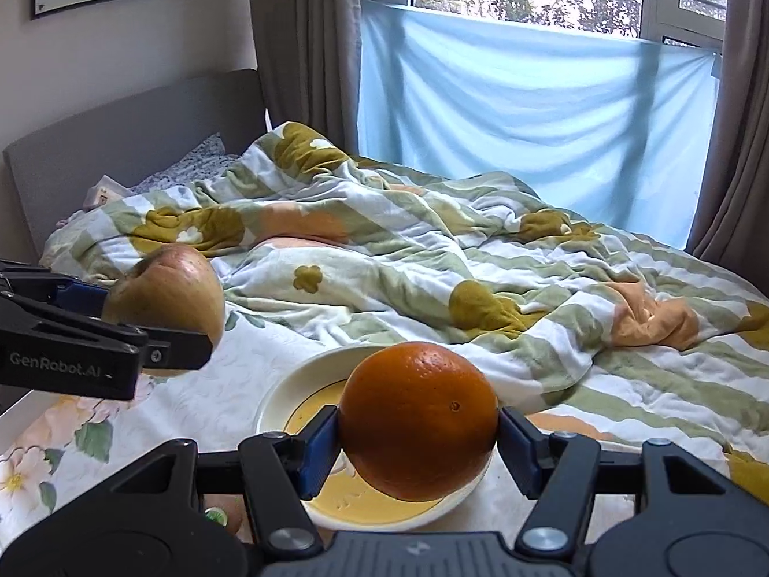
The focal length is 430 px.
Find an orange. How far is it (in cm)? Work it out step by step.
Pixel: (418, 409)
Edge pixels: (341, 396), (492, 446)
Size in the image = √((492 - 341)² + (446 - 396)²) = 159 px
Physical size ≈ 4.8 cm
Depth = focal length × physical size / size in the image = 430 × 4.8 / 159 = 13.0 cm
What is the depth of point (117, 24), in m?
0.929
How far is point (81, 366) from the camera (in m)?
0.106
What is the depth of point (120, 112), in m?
1.036
